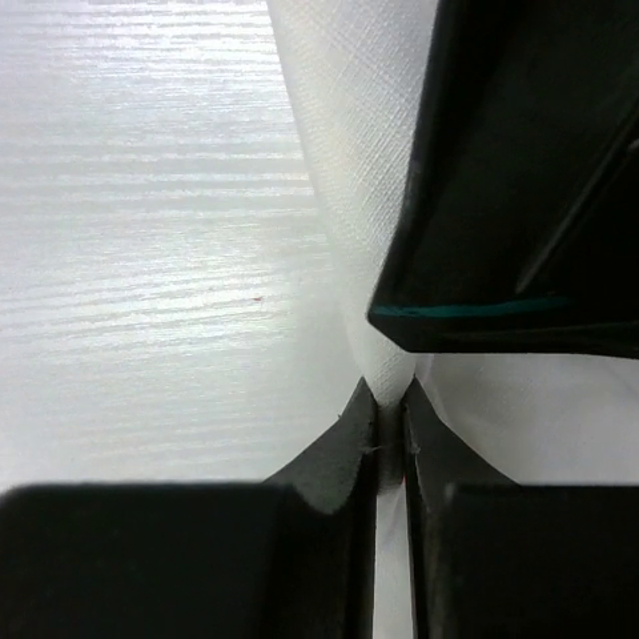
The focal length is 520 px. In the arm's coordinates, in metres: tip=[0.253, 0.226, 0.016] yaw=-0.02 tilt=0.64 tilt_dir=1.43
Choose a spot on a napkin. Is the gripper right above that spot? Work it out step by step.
Napkin: at (353, 147)
Spot straight below the gripper: (387, 382)
Gap right in the picture ≈ -0.008 m
Gap up in the picture ≈ 0.067 m
Picture right, in the arm's axes = (cos(yaw), sin(yaw)) = (cos(-0.02), sin(-0.02)) = (1.000, -0.020)
Picture up, in the arm's axes = (-sin(yaw), cos(yaw)) = (0.020, 1.000)
Move = gap right × picture right + gap up × picture up = -0.008 × (1.000, -0.020) + 0.067 × (0.020, 1.000) = (-0.007, 0.067) m
Target = tip + move = (0.253, 0.226) + (-0.007, 0.067) = (0.246, 0.293) m
Distance to move = √((-0.007)² + 0.067²) = 0.067 m
Lined up (within 0.02 m)? 0.067 ≥ 0.02, so no
